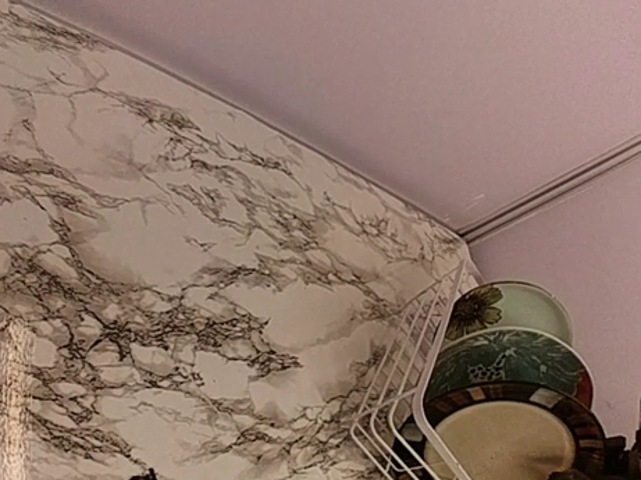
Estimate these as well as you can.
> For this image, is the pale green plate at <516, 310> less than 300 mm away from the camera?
no
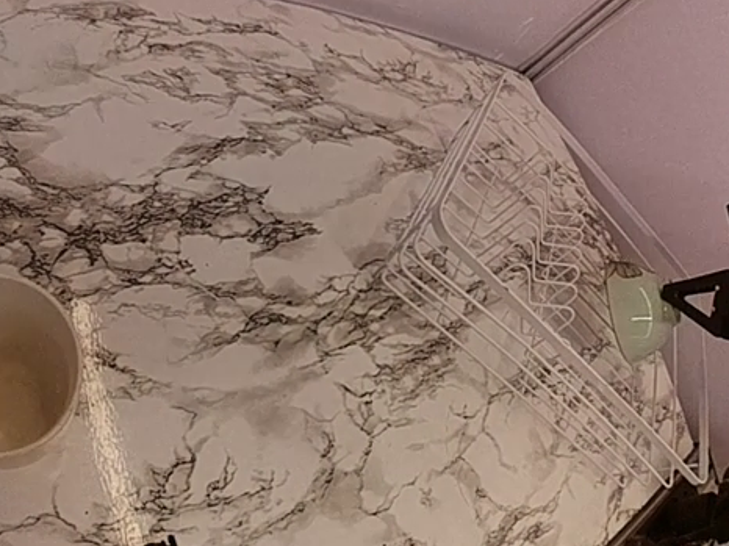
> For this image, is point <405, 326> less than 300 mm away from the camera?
no
